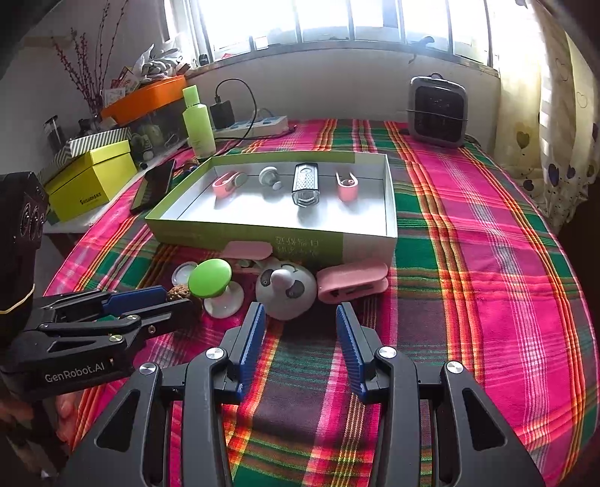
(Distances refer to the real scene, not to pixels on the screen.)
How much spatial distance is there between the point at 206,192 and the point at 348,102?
47.5cm

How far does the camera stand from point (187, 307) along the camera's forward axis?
135mm

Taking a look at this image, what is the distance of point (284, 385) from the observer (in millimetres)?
121

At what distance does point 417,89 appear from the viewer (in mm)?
292

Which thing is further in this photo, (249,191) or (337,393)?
(249,191)

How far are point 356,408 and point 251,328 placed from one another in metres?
0.077

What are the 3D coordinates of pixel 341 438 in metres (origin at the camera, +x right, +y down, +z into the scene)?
(0.023, 0.101, 0.093)

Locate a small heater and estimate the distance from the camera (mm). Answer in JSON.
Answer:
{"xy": [439, 110], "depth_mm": 296}

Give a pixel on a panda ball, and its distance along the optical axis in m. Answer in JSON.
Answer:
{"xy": [287, 290], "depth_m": 0.147}

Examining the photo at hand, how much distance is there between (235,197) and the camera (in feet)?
0.886

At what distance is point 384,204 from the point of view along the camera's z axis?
0.224 metres

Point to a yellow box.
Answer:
[94, 178]

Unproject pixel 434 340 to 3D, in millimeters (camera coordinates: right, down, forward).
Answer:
(89, 58, 124)

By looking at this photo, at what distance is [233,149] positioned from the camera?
413mm

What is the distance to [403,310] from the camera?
14.4 centimetres

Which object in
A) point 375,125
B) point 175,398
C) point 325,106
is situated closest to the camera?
point 175,398

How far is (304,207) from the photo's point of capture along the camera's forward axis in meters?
0.237

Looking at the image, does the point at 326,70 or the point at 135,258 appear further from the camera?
the point at 326,70

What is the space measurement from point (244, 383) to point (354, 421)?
0.242ft

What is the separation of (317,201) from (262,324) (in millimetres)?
153
